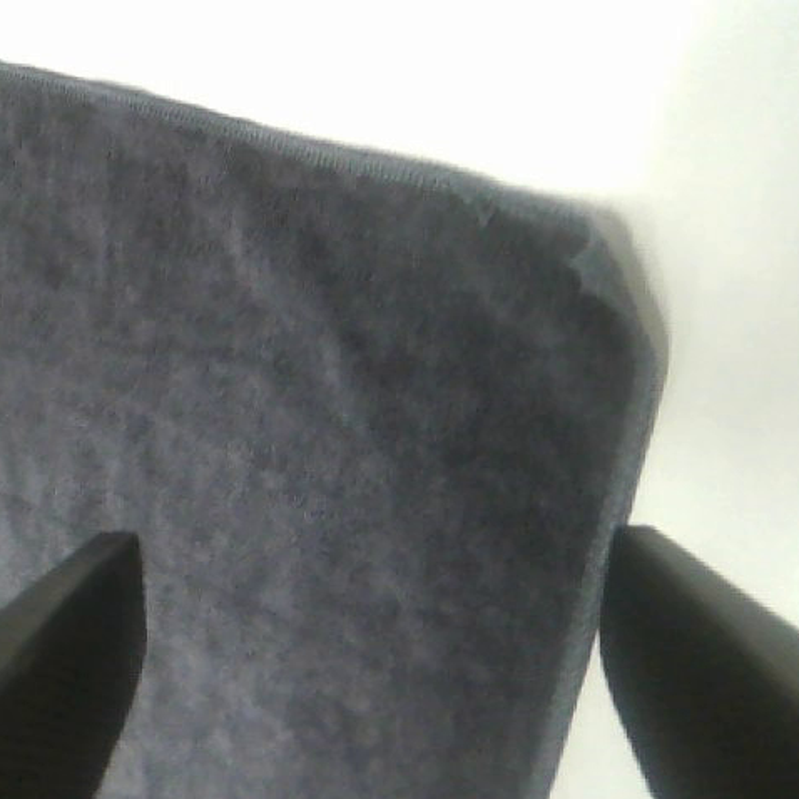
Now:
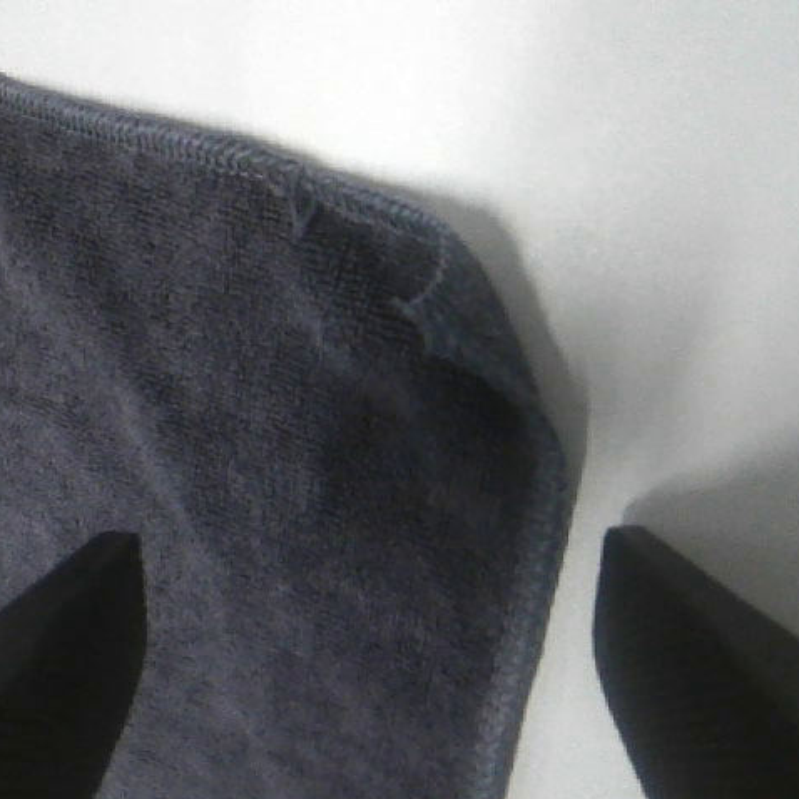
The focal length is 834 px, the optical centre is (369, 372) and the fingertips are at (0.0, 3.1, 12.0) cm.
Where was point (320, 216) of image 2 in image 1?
[497, 215]
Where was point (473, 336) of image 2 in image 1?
[609, 283]
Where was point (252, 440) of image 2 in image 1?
[427, 374]
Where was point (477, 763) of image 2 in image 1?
[582, 592]
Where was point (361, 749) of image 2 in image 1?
[493, 597]
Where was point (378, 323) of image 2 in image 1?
[534, 283]
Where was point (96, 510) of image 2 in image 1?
[287, 437]
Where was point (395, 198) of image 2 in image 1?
[552, 202]
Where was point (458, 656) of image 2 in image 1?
[573, 514]
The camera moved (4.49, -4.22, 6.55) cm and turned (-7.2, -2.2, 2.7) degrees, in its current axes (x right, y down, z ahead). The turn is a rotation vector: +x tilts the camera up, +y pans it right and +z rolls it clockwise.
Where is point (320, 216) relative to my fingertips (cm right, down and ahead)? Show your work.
In image 1: (497, 215)
Lens distortion: small
Corrected for the turn = (497, 215) rotated by (7.2, 2.2, -2.7) degrees = (524, 95)
Parallax in x = 524 - 320 = 204 px
Pixels from centre = 524 - 369 = 155 px
Depth = (focal length * move right - pixels from centre * move ahead) / parallax = (834 * 4.49 - 155 * 6.55) / 204 = (3744.66 - 1015.25) / 204 = 2729.41 / 204 = 13.4 cm
Right of the camera = (x - centre x) * depth / focal length = (320 - 369) * 13.4 / 834 = -0.8 cm
Down from the camera = (y - centre y) * depth / focal length = (216 - 372) * 13.4 / 834 = -2.5 cm
From the fingertips = (right, down, depth) - fingertips = (-0.8, -2.5, 13.4) - (0.0, 3.1, 12.0) = (-0.8, -5.6, 1.4) cm
Between the fingers? no
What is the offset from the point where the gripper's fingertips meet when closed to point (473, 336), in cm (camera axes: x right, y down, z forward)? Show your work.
In image 1: (609, 283)
Lens distortion: small
Corrected for the turn = (609, 283) rotated by (7.2, 2.2, -2.7) degrees = (643, 161)
Parallax in y = 161 - 336 = -175 px
Pixels from centre = 161 - 372 = -211 px
Depth = (focal length * move down - pixels from centre * move ahead) / parallax = (834 * (-4.22) - (-211) * 6.55) / (-175) = (-3519.48 - (-1382.05)) / (-175) = -2137.43 / (-175) = 12.2 cm
Right of the camera = (x - centre x) * depth / focal length = (473 - 369) * 12.2 / 834 = 1.5 cm
Down from the camera = (y - centre y) * depth / focal length = (336 - 372) * 12.2 / 834 = -0.5 cm
From the fingertips = (right, down, depth) - fingertips = (1.5, -0.5, 12.2) - (0.0, 3.1, 12.0) = (1.5, -3.6, 0.2) cm
Between the fingers? no
